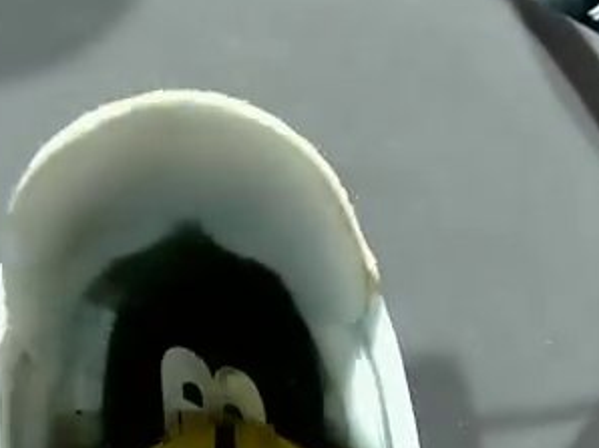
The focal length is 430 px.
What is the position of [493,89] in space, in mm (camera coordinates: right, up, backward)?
(121, 84, -235)

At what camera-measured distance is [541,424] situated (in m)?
0.175

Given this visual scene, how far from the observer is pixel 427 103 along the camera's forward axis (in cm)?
21.3

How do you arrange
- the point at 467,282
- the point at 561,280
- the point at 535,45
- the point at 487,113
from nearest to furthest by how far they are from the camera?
the point at 467,282 → the point at 561,280 → the point at 487,113 → the point at 535,45

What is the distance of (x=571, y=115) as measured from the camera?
0.258 metres

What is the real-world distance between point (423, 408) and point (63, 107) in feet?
0.655

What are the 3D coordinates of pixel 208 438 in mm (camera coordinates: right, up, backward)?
(-19, -47, -83)

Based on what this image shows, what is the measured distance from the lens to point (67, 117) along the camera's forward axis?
0.517 ft

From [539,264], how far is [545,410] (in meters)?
0.077

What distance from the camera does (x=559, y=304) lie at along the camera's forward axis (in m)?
0.200

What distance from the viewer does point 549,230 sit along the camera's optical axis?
0.213m

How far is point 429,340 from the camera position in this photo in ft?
0.560

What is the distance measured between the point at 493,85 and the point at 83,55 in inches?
9.03

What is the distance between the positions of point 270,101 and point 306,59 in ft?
0.113

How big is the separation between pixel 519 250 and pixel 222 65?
6.79 inches

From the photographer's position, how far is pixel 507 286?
0.192m

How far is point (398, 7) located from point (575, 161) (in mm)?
152

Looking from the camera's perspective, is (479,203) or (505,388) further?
(479,203)

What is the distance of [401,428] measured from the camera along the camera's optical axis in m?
0.069

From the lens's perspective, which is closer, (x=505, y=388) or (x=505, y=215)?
(x=505, y=388)

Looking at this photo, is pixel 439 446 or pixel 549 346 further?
pixel 549 346

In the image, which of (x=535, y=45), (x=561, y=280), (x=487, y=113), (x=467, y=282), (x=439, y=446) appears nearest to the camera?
(x=439, y=446)

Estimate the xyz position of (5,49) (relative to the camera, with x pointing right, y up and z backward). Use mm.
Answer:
(-139, 91, -159)
